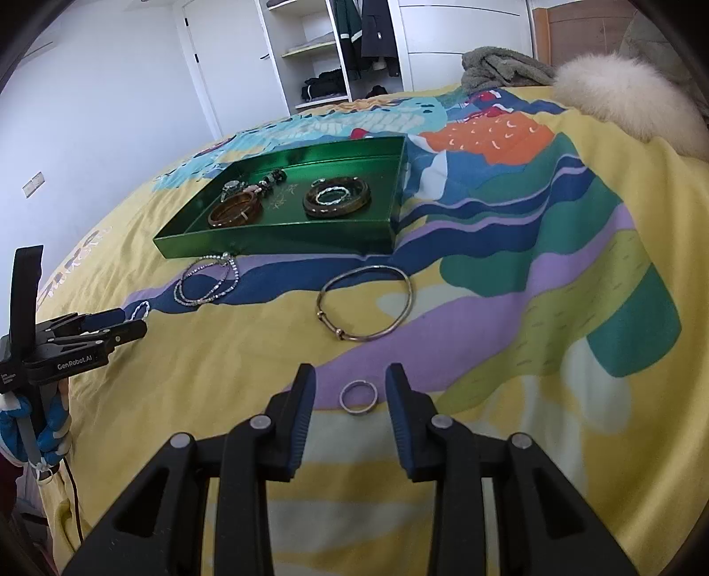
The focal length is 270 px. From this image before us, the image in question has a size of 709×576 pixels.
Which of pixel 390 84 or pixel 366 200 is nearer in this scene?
pixel 366 200

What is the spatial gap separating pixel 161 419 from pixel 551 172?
38.7 centimetres

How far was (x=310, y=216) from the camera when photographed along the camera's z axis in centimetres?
27.9

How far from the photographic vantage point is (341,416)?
0.441ft

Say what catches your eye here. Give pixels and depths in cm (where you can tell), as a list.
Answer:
- open wardrobe (337, 53)
- green tray (266, 242): 24.0 cm
- thin metal bangle (366, 304)
- small silver ring (358, 398)
- beaded necklace (206, 279)

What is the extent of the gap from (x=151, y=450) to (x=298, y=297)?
168 millimetres

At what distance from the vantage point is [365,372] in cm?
15.1

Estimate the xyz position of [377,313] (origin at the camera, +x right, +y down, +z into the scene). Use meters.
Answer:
(0.018, 0.010, 0.179)

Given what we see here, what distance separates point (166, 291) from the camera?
24.3cm

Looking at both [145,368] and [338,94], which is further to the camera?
[338,94]

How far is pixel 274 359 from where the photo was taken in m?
0.17

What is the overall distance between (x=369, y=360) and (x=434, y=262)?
0.284ft

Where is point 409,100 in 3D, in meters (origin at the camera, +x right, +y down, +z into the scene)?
(0.192, -0.646, 0.700)

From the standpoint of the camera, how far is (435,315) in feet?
0.53

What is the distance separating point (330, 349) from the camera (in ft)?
0.55

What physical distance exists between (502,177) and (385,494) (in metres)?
0.28

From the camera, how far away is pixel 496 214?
202 millimetres

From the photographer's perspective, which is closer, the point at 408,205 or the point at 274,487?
the point at 274,487
